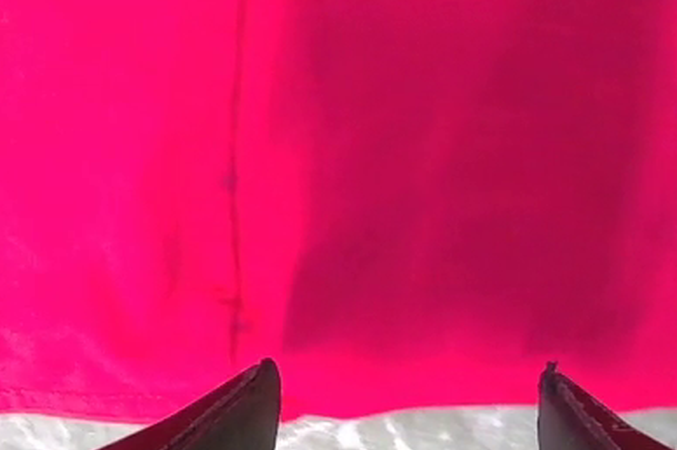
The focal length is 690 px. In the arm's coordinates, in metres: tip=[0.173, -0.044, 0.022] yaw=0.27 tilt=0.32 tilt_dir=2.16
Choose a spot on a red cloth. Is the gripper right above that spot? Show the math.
Red cloth: at (414, 142)
Going straight down, the gripper lands at: (416, 344)
Gap right in the image ≈ 0.000 m
Gap up in the image ≈ 0.049 m
Image right, in the arm's axes = (cos(yaw), sin(yaw)) = (cos(0.27), sin(0.27)) = (0.964, 0.267)
Image up, in the arm's axes = (-sin(yaw), cos(yaw)) = (-0.267, 0.964)
Move = gap right × image right + gap up × image up = 0.000 × (0.964, 0.267) + 0.049 × (-0.267, 0.964) = (-0.013, 0.047) m
Target = tip + move = (0.173, -0.044) + (-0.013, 0.047) = (0.160, 0.003) m
Distance to move = √((-0.013)² + 0.047²) = 0.049 m
Lined up (within 0.02 m)? 0.049 ≥ 0.02, so no
